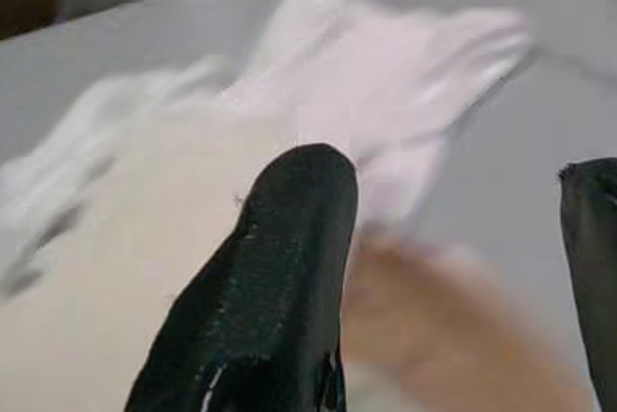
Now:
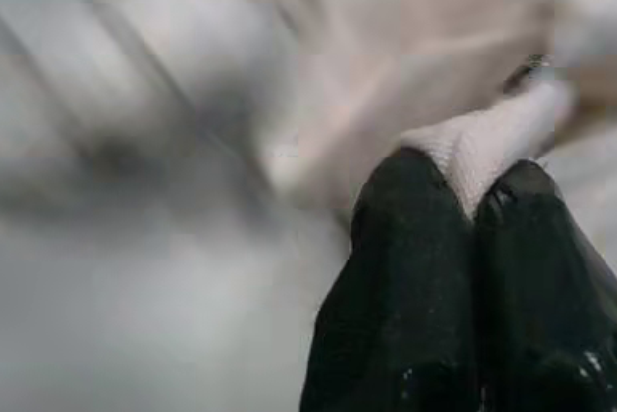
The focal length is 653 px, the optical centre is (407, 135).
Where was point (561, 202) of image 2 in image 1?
on the gripper
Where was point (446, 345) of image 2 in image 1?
on the gripper
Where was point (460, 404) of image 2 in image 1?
on the gripper
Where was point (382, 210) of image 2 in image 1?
on the gripper
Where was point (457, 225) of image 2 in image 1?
on the gripper
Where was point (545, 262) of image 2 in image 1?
on the gripper
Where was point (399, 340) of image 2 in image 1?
on the gripper
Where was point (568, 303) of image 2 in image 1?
on the gripper
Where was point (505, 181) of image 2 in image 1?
on the gripper
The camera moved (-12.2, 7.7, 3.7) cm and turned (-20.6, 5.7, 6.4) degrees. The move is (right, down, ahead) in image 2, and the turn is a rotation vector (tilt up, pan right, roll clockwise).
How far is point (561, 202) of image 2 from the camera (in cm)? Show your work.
In image 1: it moves with the camera, so can't triangulate
Estimated depth ≈ 7.7 cm
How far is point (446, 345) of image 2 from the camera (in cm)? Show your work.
In image 1: it moves with the camera, so can't triangulate
Estimated depth ≈ 6.1 cm
